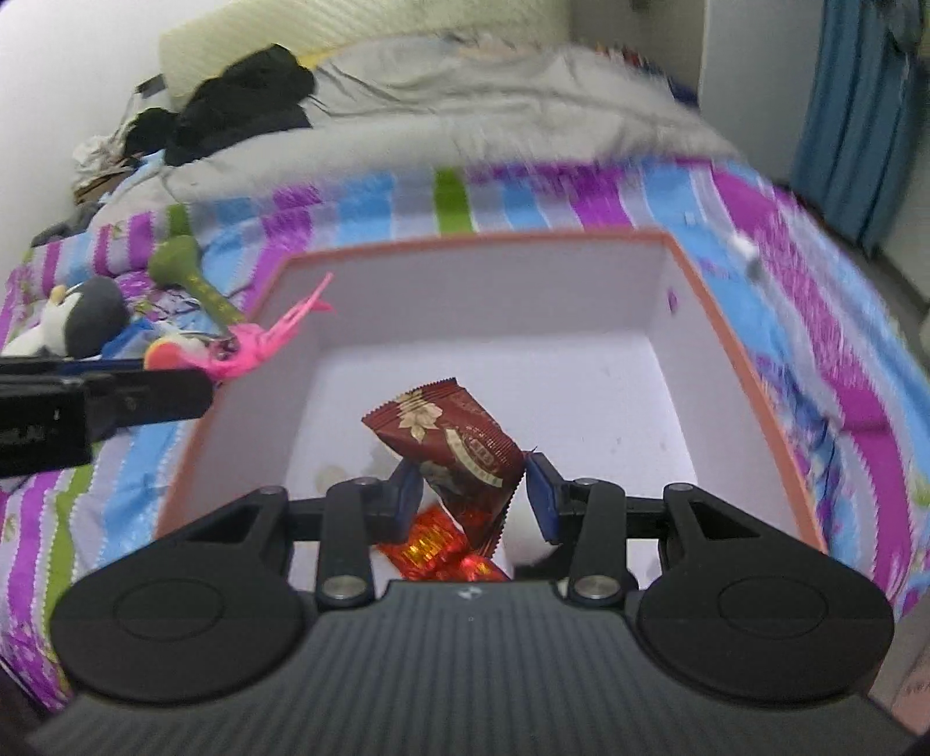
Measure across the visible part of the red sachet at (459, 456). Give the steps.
Real span ≈ 4.9 cm
Edge pixels: (405, 393), (505, 509)
Apparent span = √((505 - 405)² + (509 - 393)²) = 153 px
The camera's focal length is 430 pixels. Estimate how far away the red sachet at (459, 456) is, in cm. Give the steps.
Depth = focal length × real span / apparent span = 430 × 4.9 / 153 = 13.8 cm
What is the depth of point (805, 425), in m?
0.299
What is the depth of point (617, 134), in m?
0.623
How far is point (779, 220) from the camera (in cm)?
46.8
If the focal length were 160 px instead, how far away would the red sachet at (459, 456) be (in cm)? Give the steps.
Depth = focal length × real span / apparent span = 160 × 4.9 / 153 = 5.1 cm
